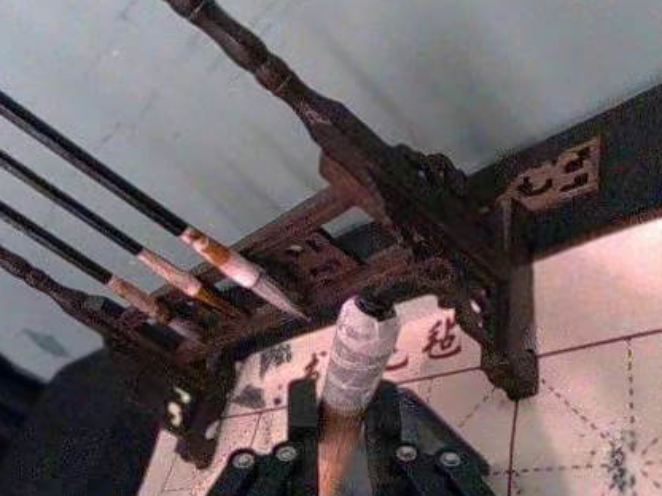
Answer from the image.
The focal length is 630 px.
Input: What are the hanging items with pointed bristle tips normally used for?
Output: Writing calligraphy or painting
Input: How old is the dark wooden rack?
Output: The photo can't show how old the rack is.
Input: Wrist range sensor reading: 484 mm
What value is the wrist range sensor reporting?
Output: 484 mm
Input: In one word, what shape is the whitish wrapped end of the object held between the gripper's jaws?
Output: Cylindrical
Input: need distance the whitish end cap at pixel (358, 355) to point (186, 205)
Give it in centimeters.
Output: 38.6 cm
